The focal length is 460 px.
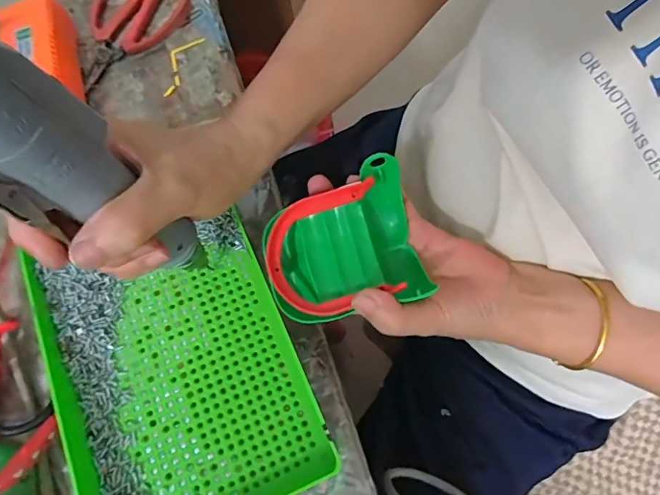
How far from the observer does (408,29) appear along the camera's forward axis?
33.1cm

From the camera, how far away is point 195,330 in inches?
12.96

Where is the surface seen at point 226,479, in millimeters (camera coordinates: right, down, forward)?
(-66, 150, 297)

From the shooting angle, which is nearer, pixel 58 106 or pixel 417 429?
pixel 58 106

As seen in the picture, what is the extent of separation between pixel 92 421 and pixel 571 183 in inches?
12.81

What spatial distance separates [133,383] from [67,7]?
0.372m

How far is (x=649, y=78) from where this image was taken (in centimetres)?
18.8

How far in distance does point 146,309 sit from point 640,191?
0.313 meters

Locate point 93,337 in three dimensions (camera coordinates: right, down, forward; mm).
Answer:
(-163, 62, 323)

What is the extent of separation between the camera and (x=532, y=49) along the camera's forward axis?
0.217 metres

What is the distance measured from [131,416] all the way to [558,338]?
0.948 feet

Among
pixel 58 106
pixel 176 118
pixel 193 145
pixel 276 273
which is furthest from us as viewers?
pixel 176 118

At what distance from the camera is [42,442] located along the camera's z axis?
0.293 m

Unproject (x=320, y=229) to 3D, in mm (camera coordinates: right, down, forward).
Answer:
(-6, -12, 306)

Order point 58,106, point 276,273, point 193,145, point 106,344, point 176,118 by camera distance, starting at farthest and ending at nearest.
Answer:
point 176,118 → point 106,344 → point 276,273 → point 193,145 → point 58,106

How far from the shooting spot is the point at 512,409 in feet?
1.422

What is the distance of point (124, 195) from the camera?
0.206 meters

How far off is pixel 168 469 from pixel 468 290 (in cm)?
22.8

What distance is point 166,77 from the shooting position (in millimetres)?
421

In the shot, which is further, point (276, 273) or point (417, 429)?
point (417, 429)

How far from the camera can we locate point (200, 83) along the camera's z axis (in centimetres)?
41.7

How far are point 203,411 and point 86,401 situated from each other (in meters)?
0.077

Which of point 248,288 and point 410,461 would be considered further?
point 410,461
